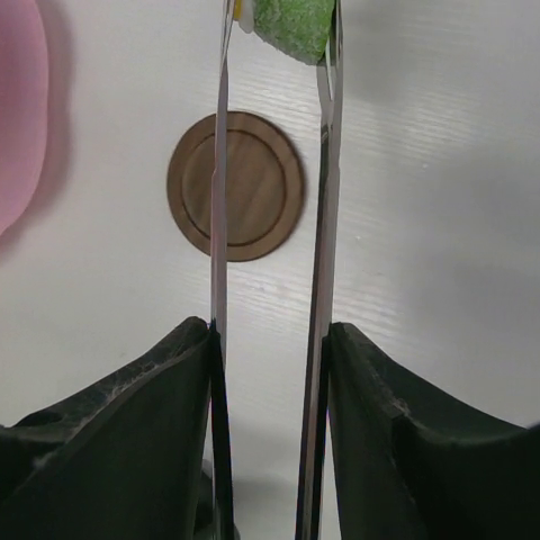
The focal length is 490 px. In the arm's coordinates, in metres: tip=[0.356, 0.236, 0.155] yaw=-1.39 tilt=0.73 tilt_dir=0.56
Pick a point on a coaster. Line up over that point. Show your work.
Coaster: at (266, 174)
Going straight down, the gripper lands at: (350, 252)
Gap right in the picture ≈ -0.050 m
Gap up in the picture ≈ 0.044 m
Picture right, in the arm's axes = (cos(yaw), sin(yaw)) = (cos(-1.39), sin(-1.39)) = (0.180, -0.984)
Picture up, in the arm's axes = (-sin(yaw), cos(yaw)) = (0.984, 0.180)
Move = gap right × picture right + gap up × picture up = -0.050 × (0.180, -0.984) + 0.044 × (0.984, 0.180) = (0.034, 0.057) m
Target = tip + move = (0.356, 0.236) + (0.034, 0.057) = (0.390, 0.293) m
Length of the move = √(0.034² + 0.057²) = 0.066 m
Lined up before the move (within 0.02 m)? 0.066 ≥ 0.02, so no
